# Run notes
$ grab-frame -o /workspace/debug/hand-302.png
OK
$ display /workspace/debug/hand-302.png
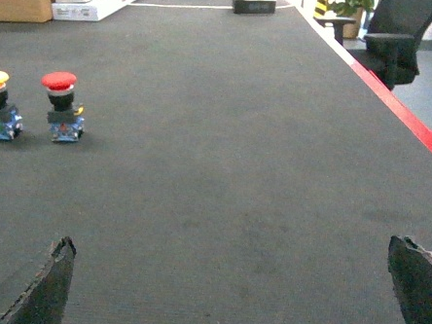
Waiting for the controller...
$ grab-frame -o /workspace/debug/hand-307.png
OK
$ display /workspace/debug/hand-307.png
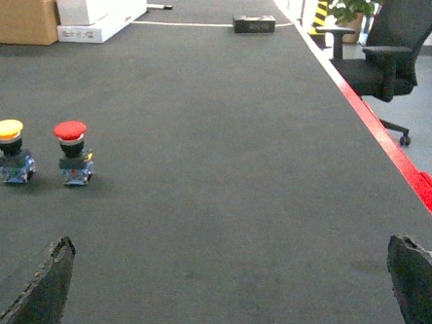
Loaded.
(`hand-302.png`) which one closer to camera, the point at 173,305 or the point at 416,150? The point at 173,305.
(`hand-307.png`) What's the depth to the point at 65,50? It's roughly 42 inches from the lens.
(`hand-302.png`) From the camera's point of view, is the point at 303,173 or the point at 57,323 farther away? Farther: the point at 303,173
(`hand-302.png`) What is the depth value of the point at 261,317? I'd say 11 inches.
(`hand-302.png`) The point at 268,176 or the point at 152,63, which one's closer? The closer one is the point at 268,176.
